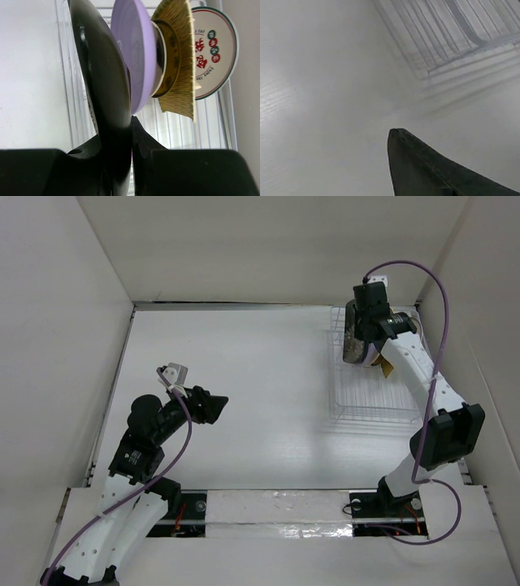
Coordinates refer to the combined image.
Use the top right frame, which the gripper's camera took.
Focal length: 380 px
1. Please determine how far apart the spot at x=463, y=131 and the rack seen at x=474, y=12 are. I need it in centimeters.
Around 25.1 centimeters.
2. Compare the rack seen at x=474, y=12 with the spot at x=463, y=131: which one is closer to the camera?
Pretty sure it's the spot at x=463, y=131.
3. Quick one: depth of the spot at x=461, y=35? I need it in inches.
It's about 25.2 inches away.
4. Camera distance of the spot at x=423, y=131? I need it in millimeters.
The camera is 505 millimeters from the spot at x=423, y=131.
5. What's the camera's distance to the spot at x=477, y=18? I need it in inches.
Somewhere near 27.3 inches.
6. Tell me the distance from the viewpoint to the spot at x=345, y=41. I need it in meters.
0.498 meters or so.
